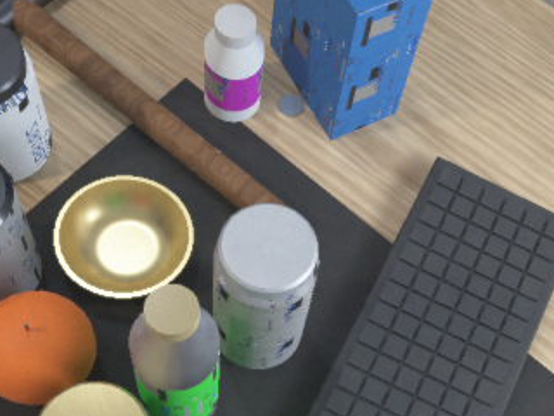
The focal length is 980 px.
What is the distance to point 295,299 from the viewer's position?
23.78 inches

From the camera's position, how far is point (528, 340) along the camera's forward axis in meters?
0.72

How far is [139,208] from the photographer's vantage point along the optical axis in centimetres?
75.9

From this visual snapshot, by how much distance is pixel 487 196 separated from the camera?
775mm

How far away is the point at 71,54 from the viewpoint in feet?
2.62

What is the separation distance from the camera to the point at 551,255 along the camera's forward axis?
75.5 cm

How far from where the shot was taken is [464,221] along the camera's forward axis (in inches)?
30.20

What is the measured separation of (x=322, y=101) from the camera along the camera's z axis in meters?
0.79

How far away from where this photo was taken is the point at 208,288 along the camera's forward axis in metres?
0.74
